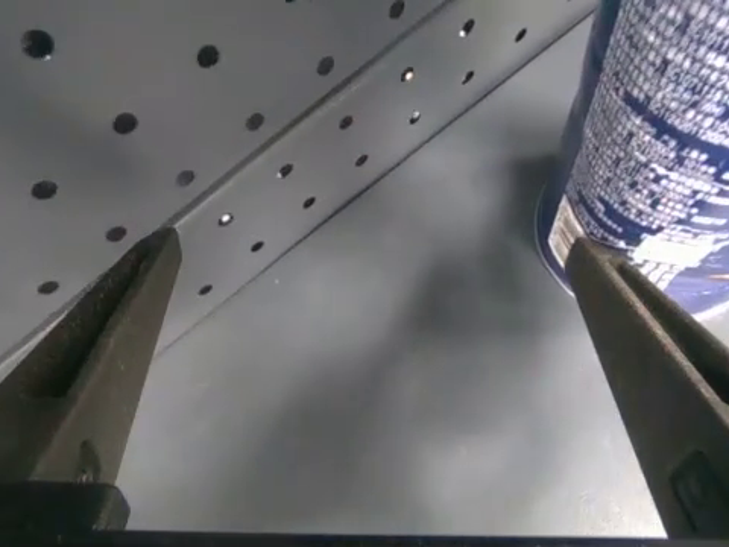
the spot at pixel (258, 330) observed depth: 7 inches
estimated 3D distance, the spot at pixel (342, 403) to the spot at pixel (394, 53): 5 inches
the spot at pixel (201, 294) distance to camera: 7 inches
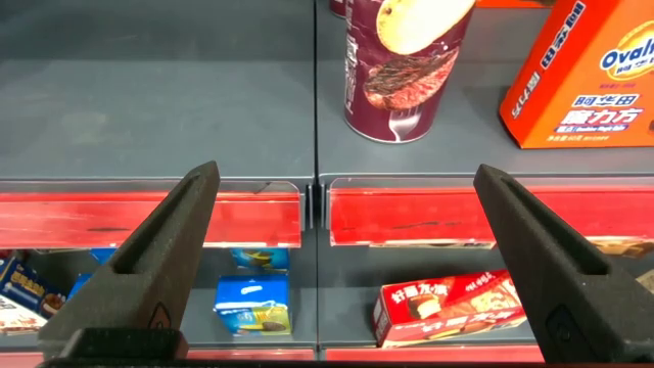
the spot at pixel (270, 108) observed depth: 10 inches
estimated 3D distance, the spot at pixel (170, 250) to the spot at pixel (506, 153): 9 inches
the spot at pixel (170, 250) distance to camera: 3 inches
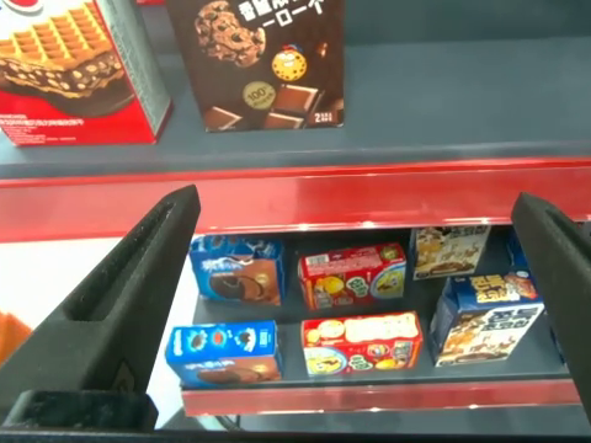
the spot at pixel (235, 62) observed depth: 9 inches
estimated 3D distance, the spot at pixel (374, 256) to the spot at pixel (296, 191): 12 inches
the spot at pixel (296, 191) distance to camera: 9 inches
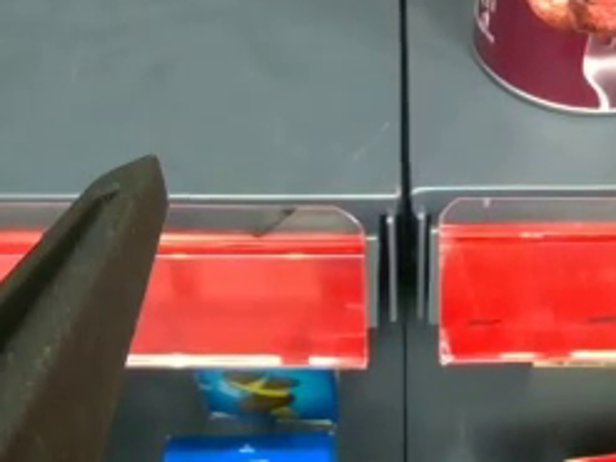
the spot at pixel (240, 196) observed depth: 9 inches
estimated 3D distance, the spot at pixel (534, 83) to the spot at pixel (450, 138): 1 inch
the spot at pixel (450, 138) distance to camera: 9 inches
